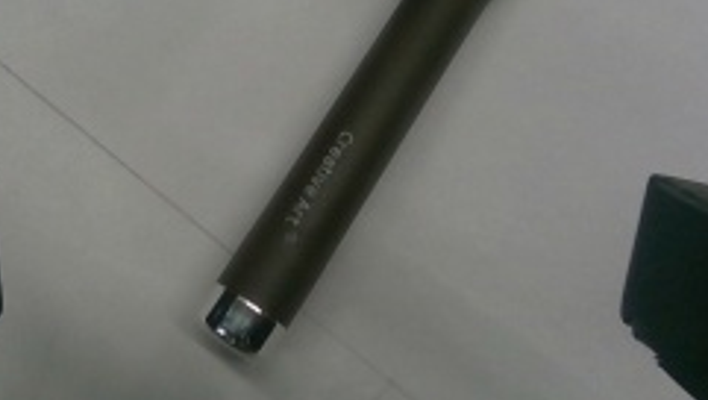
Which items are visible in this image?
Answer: A dark cylindrical object with a shiny metallic end and a dark gripper part at the right edge are visible on a pale surface.
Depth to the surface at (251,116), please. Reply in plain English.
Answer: Looks like 16.4 cm.
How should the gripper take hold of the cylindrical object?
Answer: The gripper should close gently across the narrow width of its barrel so that it does not roll or slip.
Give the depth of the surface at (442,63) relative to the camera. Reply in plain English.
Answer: Maybe 16.0 cm.
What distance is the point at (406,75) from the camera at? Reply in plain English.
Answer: Close to 15.4 cm.
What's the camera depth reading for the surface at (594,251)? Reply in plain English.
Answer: The surface at (594,251) sits about 16.6 cm away.
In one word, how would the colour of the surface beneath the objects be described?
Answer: Grey
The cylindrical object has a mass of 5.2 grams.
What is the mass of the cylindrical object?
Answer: The mass of the cylindrical object is 5.2 grams.
